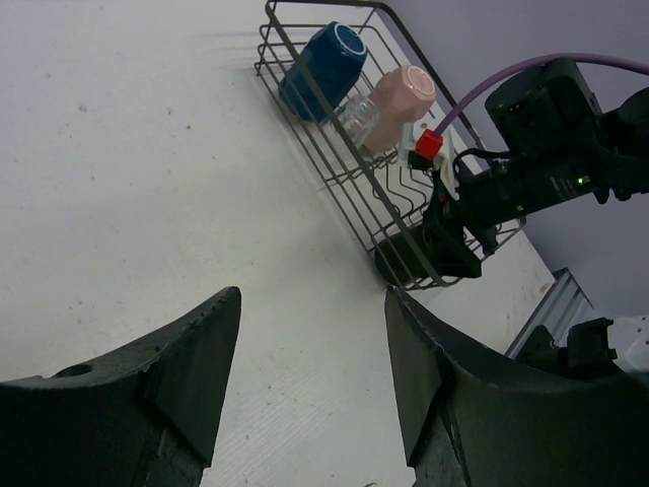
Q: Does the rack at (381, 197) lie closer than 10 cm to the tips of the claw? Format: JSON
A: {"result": false}
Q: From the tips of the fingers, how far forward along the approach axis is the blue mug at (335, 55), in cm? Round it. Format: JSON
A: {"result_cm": 40}
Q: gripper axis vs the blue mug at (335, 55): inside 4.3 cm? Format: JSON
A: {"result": false}
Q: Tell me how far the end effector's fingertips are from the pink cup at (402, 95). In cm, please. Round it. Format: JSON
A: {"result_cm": 44}
